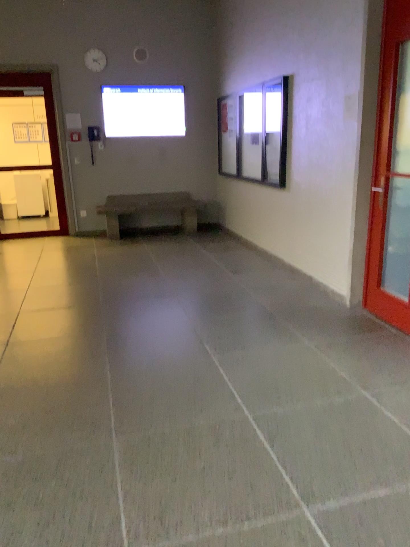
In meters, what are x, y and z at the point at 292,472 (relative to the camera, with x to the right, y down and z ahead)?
(0.38, 0.88, 1.94)

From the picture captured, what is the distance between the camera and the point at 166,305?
12.9 feet

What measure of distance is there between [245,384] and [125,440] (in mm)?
785

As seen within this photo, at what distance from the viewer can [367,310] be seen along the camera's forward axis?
3627 millimetres

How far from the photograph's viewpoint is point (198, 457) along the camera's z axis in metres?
2.06

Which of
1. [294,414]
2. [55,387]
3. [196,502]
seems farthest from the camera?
[55,387]

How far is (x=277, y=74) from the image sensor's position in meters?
4.83

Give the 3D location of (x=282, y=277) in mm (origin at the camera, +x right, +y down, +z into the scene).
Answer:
(798, 106, 4645)

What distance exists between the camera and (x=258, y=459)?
79.9 inches

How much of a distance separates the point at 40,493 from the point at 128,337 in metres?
1.53

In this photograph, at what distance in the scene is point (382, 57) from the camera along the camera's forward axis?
10.4ft

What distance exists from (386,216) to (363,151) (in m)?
0.52

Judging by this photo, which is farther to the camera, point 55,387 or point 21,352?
point 21,352

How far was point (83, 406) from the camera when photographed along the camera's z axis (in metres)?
2.48

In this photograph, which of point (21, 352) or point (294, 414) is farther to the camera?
point (21, 352)

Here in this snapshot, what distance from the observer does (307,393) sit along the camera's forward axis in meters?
2.53

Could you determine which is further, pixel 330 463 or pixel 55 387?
pixel 55 387

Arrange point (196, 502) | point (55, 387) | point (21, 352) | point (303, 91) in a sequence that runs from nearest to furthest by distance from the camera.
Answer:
1. point (196, 502)
2. point (55, 387)
3. point (21, 352)
4. point (303, 91)

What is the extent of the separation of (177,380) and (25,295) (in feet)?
7.37

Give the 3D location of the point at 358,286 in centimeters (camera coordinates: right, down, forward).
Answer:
(125, 15, 365)

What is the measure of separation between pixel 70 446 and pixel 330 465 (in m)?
1.20

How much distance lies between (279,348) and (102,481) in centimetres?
155

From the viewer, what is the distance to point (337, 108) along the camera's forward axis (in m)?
3.74
